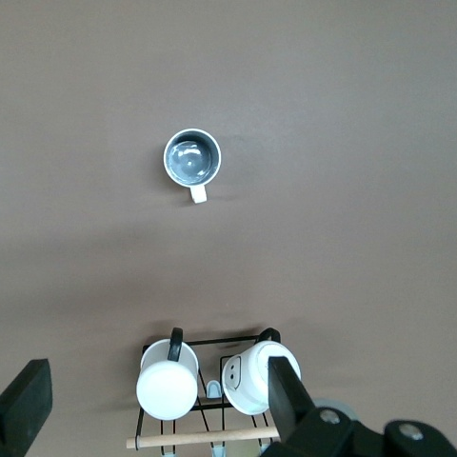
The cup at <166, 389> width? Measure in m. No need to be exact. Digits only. 0.08
